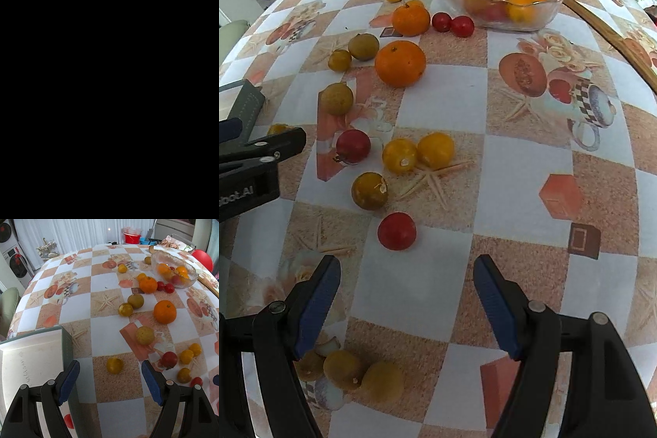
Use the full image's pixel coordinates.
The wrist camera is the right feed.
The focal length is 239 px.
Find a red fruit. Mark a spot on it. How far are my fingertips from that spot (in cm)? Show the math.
Where the fingertips would meet: pixel (407, 263), depth: about 12.9 cm
Red fruit: pixel (397, 231), depth: about 12.9 cm
Ahead = object depth - fingertip depth = 12.9 - 12.9 = 0.0 cm
Right of the fingertips: about -0.6 cm
Down from the fingertips: about -1.8 cm
Total distance = sqrt(ahead^2 + right^2 + down^2) = sqrt(0.0^2 + (-0.6)^2 + (-1.8)^2) = 1.9 cm
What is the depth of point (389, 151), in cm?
14.2
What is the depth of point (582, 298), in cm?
10.8
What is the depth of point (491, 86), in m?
0.160
